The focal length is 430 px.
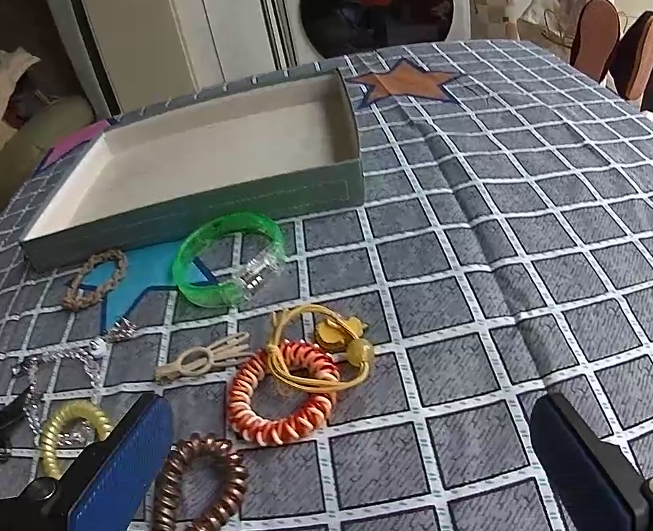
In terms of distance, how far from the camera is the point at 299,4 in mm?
1178

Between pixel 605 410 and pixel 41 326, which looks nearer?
pixel 605 410

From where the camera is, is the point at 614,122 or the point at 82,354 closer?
the point at 82,354

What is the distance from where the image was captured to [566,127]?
0.334 m

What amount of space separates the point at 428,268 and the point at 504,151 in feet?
0.493

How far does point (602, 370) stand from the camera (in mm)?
169

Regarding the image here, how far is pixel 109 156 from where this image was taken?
0.457 meters

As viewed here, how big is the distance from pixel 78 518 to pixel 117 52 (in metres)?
1.282

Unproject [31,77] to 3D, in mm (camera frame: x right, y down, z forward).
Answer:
(-963, -610, 1027)

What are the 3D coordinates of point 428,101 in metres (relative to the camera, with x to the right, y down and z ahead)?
(0.104, -0.172, 0.410)

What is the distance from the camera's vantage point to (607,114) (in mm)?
347

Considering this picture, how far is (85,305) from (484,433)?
0.267 metres

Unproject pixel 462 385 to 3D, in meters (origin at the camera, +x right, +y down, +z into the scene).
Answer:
(0.063, 0.056, 0.184)

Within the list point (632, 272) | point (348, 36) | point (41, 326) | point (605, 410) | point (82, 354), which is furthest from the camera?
point (348, 36)

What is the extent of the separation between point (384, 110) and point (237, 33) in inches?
45.23

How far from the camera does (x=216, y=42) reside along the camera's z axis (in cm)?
129.9

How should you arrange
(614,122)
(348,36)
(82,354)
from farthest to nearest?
(348,36) → (614,122) → (82,354)

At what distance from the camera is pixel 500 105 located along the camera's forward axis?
383 millimetres

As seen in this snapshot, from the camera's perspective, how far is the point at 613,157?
291mm

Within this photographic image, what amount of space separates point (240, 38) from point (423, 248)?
1350mm

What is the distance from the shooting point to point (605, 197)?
258 millimetres

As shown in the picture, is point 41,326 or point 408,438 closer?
point 408,438

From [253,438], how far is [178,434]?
0.147ft
